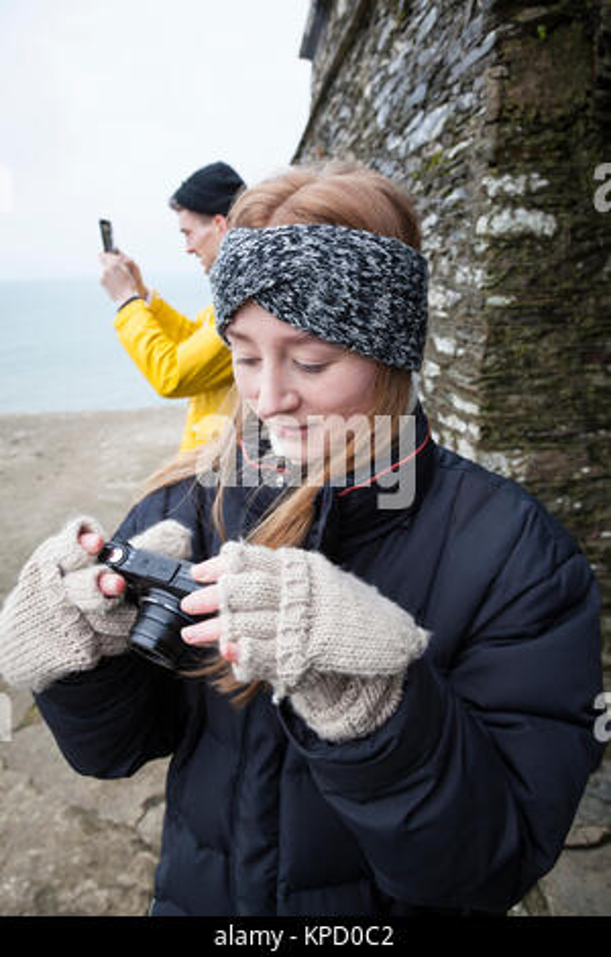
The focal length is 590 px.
The distance from the camera lens near x=161, y=632 to the black digital camera near x=157, y=603 is 2 centimetres.
The estimated depth of the black digital camera from the camera is 47 centimetres.
From the lens, the patterned knitted headband is about 51 centimetres away.
